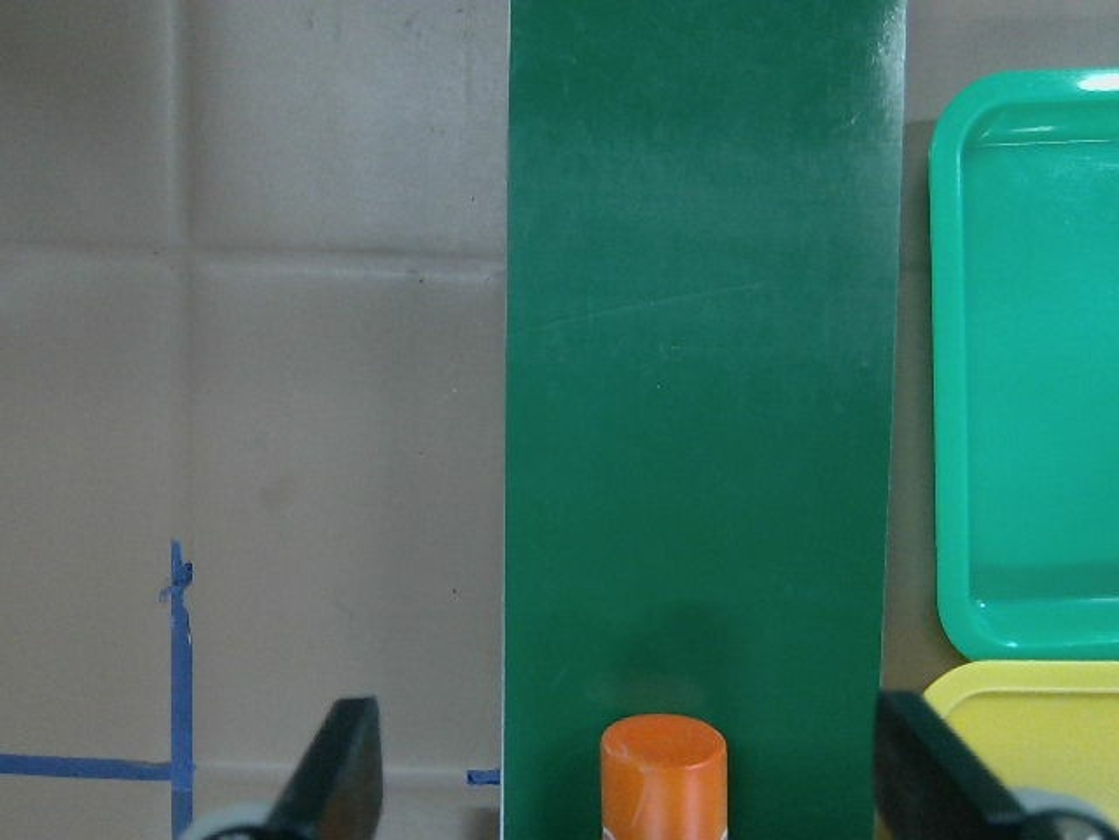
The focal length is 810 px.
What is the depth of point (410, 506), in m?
0.382
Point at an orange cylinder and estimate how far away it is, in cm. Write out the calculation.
Location: (663, 779)
Endpoints: (602, 777), (726, 777)
Size in the image = 726 - 602 = 124 px
Actual size ≈ 4.4 cm
Distance = focal length × actual size / size in the image = 810 × 4.4 / 124 = 28.7 cm
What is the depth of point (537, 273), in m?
0.304
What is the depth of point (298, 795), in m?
0.112
